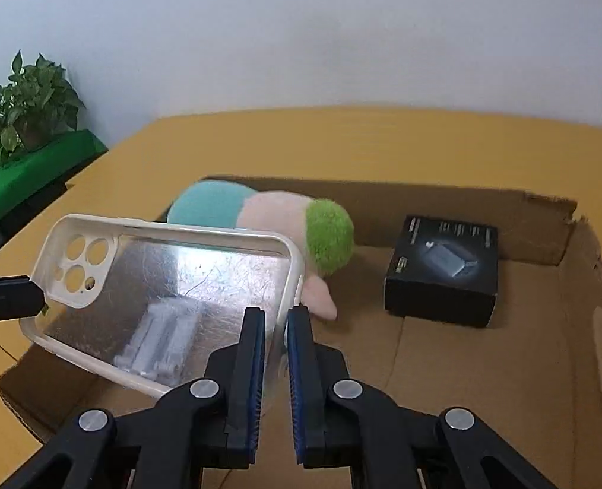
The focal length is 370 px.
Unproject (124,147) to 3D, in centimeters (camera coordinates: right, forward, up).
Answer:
(-44.3, 82.4, 24.1)

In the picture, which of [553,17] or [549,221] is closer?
[549,221]

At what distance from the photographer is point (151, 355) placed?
137 mm

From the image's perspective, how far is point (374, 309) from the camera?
0.333 meters

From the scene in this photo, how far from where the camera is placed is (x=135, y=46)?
85.9 centimetres

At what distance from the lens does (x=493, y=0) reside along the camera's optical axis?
0.547 metres

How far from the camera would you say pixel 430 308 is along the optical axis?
0.982 feet

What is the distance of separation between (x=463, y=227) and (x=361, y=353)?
0.506ft

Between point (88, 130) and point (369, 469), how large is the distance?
1.383m

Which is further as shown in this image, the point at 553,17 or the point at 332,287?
the point at 553,17

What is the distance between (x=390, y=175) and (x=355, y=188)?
18.2 centimetres

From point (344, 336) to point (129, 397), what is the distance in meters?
0.199

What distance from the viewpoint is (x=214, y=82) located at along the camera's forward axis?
873 mm

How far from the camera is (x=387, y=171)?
0.543 meters

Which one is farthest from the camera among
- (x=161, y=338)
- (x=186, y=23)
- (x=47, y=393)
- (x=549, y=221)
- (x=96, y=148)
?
(x=96, y=148)

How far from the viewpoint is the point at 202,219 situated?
12.39 inches

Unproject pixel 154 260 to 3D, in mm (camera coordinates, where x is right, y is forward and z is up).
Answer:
(-66, 157, -8)

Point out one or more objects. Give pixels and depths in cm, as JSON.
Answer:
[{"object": "case", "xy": [180, 278], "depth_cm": 14.9}]
